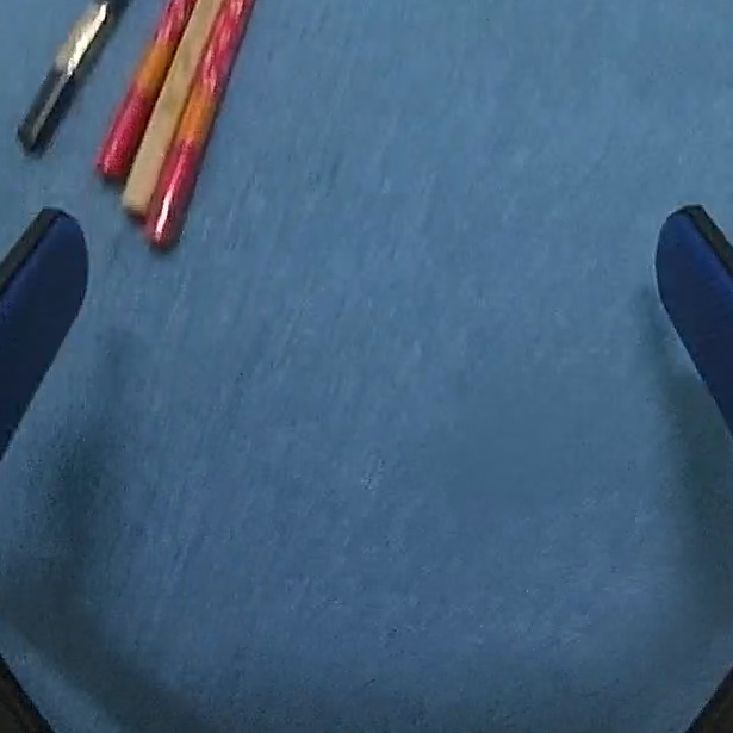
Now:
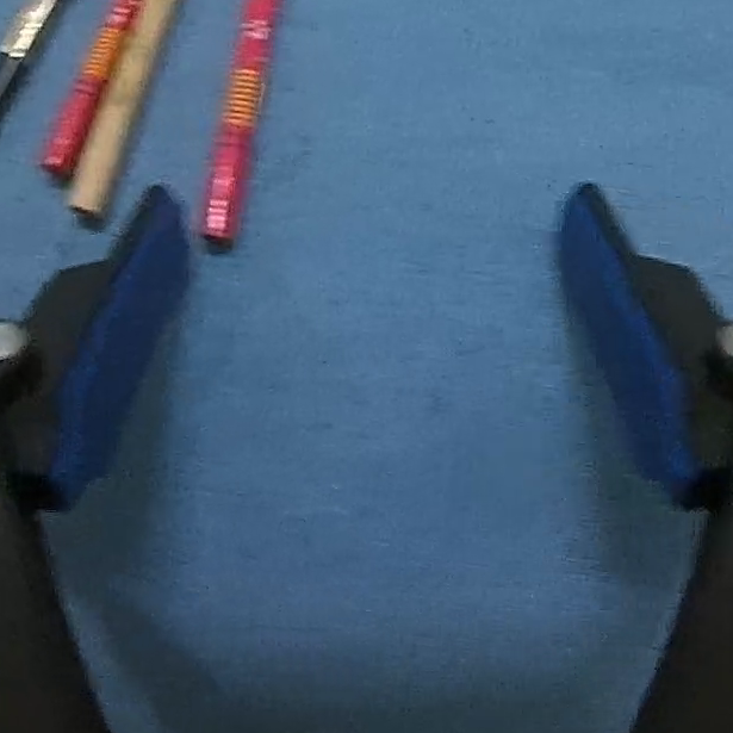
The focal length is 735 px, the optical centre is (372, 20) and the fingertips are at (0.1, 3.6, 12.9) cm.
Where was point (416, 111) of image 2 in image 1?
[449, 117]
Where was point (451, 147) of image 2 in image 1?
[483, 151]
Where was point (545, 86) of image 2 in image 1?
[575, 93]
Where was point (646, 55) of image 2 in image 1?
[672, 64]
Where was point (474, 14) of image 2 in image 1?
[505, 27]
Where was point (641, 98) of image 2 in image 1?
[668, 104]
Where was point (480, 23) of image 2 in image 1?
[511, 35]
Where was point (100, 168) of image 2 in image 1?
[150, 173]
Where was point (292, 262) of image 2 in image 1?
[330, 260]
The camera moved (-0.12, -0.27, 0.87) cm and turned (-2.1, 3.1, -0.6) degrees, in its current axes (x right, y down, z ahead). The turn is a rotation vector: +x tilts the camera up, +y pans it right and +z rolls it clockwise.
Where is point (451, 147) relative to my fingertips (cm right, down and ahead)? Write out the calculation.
Match in image 1: (483, 151)
Lens distortion: small
With the camera's turn undone = (483, 151) rotated by (2.1, -3.1, 0.6) degrees = (441, 124)
Disparity in y = 124 - 147 = -23 px
Pixels from centre = 124 - 20 = 104 px
Depth = (focal length * move down - pixels from centre * move ahead) / disparity = (735 * (-0.27) - 104 * 0.87) / (-23) = (-198.45 - 90.48) / (-23) = -288.93 / (-23) = 12.6 cm
Right of the camera = (x - centre x) * depth / focal length = (451 - 372) * 12.6 / 735 = 1.4 cm
Down from the camera = (y - centre y) * depth / focal length = (147 - 20) * 12.6 / 735 = 2.2 cm
Offset = (right, down, depth) - fingertips = (1.4, 2.2, 12.6) - (0.1, 3.6, 12.9) = (1.3, -1.4, -0.3) cm
Between the fingers? maybe
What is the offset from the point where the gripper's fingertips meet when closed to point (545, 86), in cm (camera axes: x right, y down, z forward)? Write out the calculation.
Match in image 1: (575, 93)
Lens distortion: too large to triangulate
Depth ≈ 14.1 cm
Right of the camera = (x - centre x) * depth / focal length = (545 - 372) * 14.1 / 735 = 3.3 cm
Down from the camera = (y - centre y) * depth / focal length = (86 - 20) * 14.1 / 735 = 1.3 cm
Offset = (right, down, depth) - fingertips = (3.3, 1.3, 14.1) - (0.1, 3.6, 12.9) = (3.2, -2.3, 1.2) cm
Between the fingers? no
